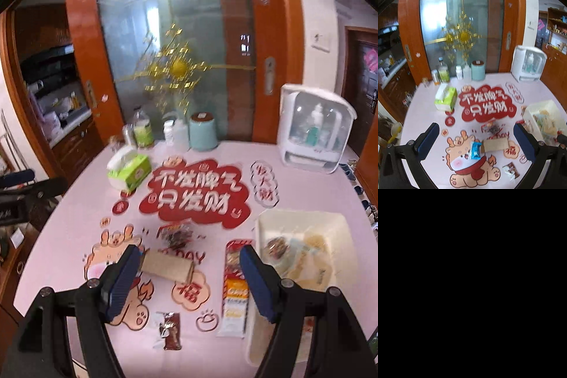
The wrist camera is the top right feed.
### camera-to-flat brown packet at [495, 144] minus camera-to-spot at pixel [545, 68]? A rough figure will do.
Approx. -49 inches

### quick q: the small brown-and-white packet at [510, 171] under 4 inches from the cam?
No

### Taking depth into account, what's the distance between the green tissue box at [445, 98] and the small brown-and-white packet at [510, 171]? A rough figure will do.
Approx. 18 inches

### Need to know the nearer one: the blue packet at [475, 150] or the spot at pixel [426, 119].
The blue packet at [475, 150]

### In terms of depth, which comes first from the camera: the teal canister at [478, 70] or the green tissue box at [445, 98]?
The green tissue box

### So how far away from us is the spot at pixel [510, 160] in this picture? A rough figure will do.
Approx. 11 inches

